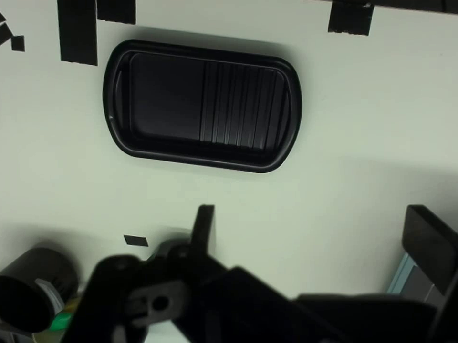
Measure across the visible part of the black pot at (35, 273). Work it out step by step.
Actual size ≈ 10.8 cm
Opposite edges: (13, 260), (55, 316)
Size in the image = √((55 - 13)² + (316 - 260)²) = 70 px
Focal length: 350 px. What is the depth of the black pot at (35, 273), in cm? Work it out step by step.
Depth = focal length × actual size / size in the image = 350 × 10.8 / 70 = 54.0 cm
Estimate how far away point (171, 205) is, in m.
0.54
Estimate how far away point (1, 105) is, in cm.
49.7
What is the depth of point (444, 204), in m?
0.51
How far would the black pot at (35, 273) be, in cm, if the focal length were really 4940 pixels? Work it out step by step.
Depth = focal length × actual size / size in the image = 4940 × 10.8 / 70 = 762.2 cm
